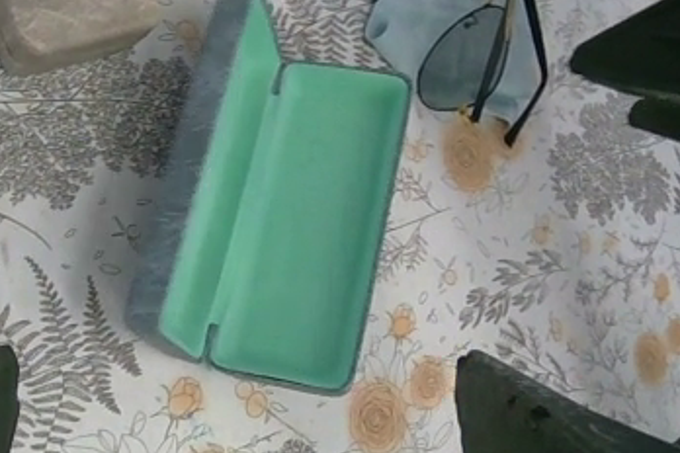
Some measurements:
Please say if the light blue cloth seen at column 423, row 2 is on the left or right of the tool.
Easy: right.
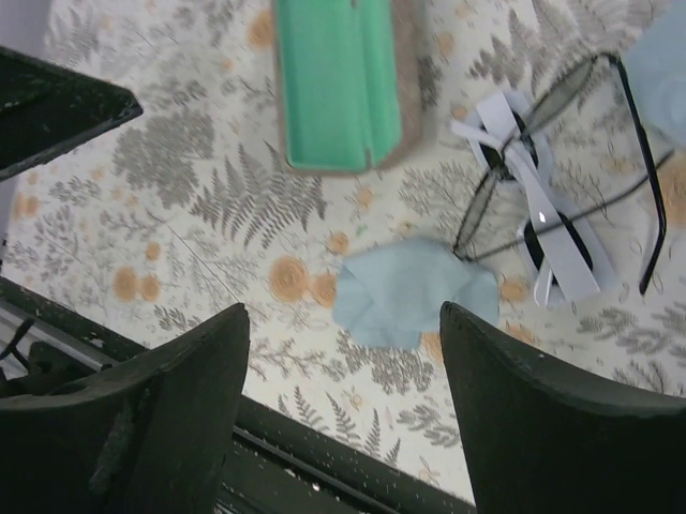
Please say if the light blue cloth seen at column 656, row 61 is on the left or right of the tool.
Easy: right.
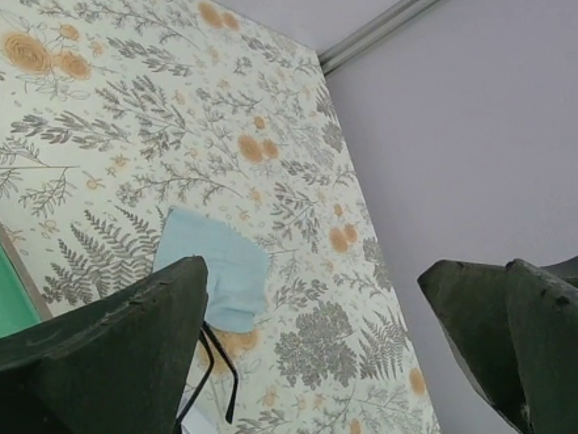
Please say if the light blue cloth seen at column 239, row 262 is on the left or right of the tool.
Easy: left.
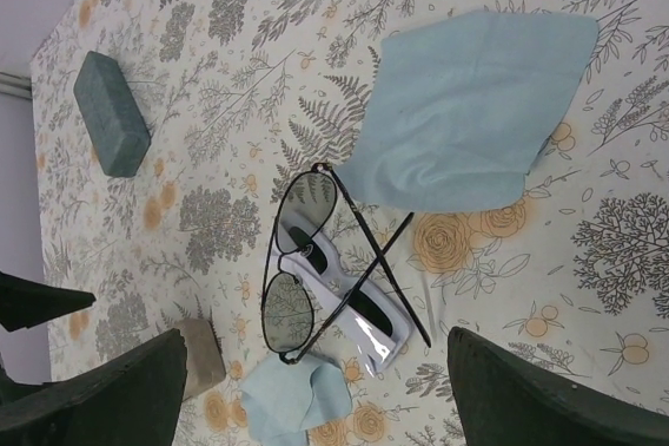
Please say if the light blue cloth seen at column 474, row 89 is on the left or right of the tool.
Easy: right.
